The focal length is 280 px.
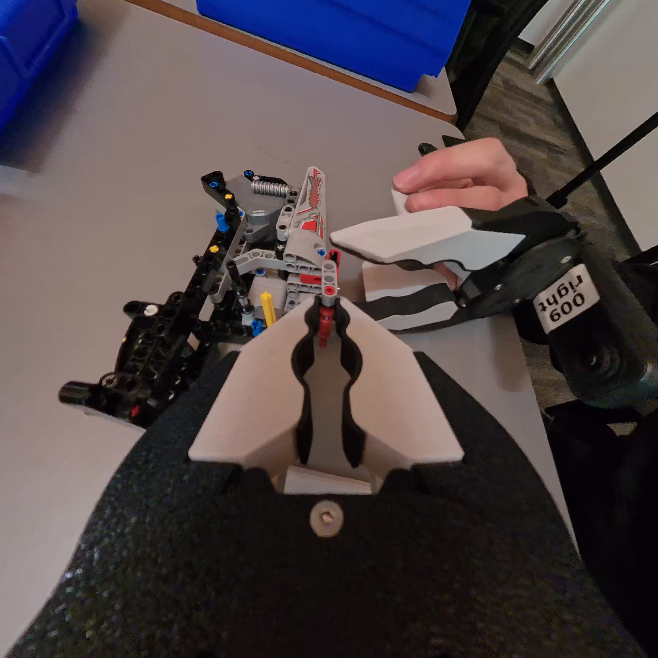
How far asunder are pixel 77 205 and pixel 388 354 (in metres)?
0.230

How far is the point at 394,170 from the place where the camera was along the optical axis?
0.304m

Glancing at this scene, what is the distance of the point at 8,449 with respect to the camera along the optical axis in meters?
0.135

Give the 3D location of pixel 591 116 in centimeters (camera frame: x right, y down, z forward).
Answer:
(218.9, -177.7, 230.3)

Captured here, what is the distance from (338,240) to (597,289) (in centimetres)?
15.3

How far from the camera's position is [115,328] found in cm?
16.7

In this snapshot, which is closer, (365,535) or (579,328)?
(365,535)

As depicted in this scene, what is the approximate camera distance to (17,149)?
0.187m

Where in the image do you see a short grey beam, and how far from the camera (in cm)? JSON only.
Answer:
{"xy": [329, 279], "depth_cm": 14.1}

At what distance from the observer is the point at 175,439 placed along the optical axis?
0.068m

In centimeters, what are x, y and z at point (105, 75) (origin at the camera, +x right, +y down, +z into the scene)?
(-18.7, -21.1, 23.0)

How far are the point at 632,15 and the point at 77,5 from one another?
12.346 ft

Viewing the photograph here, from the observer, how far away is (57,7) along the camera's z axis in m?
0.196

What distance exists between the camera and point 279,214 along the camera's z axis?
0.174 m

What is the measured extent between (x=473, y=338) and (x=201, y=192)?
26.3 cm

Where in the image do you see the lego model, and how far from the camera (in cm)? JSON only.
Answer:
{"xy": [228, 270], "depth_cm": 14.3}

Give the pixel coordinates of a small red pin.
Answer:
(325,326)

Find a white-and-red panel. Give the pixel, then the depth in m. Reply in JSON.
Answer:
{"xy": [309, 210], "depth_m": 0.179}

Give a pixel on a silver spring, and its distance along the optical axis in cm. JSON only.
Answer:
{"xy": [268, 187], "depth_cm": 18.2}

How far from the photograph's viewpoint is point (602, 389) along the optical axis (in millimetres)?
144

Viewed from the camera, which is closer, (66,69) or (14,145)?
(14,145)

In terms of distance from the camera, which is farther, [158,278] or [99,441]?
[158,278]
